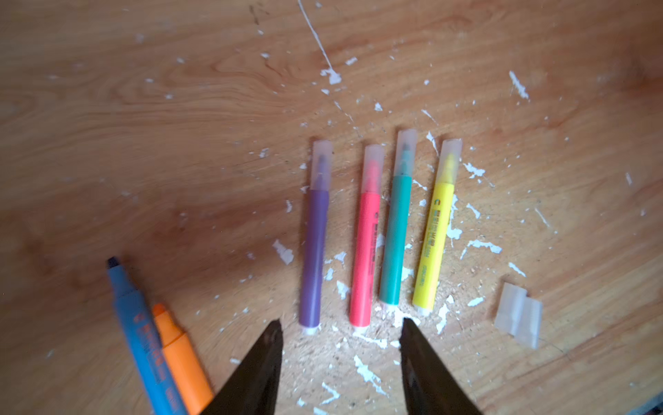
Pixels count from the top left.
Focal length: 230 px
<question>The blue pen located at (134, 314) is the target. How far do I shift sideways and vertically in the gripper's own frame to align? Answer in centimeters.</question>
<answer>13.4 centimeters left / 4.6 centimeters down.</answer>
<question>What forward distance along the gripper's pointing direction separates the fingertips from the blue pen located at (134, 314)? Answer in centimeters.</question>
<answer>4.7 centimeters.</answer>
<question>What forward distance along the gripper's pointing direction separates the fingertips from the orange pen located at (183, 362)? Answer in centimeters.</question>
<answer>3.4 centimeters.</answer>
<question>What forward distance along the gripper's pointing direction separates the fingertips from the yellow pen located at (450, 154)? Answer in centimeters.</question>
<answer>12.6 centimeters.</answer>
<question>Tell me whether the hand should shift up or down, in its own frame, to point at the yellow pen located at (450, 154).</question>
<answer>Up.</answer>
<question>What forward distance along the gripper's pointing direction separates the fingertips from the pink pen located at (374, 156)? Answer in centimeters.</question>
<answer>12.1 centimeters.</answer>
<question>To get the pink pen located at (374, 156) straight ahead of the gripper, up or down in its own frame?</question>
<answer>Up.</answer>
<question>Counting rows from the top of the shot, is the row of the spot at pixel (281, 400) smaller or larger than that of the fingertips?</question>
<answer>Larger.</answer>
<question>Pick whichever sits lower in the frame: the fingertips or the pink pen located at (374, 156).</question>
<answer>The fingertips.</answer>
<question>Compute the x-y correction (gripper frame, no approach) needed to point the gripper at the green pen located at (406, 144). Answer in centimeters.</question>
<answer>5.8 centimeters right / 4.0 centimeters up.</answer>
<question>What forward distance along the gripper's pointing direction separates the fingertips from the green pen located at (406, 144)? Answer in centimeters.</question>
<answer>12.5 centimeters.</answer>
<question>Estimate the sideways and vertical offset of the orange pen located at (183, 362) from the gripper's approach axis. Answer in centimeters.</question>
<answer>10.3 centimeters left / 7.5 centimeters down.</answer>
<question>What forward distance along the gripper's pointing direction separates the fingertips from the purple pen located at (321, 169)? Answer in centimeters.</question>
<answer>10.8 centimeters.</answer>
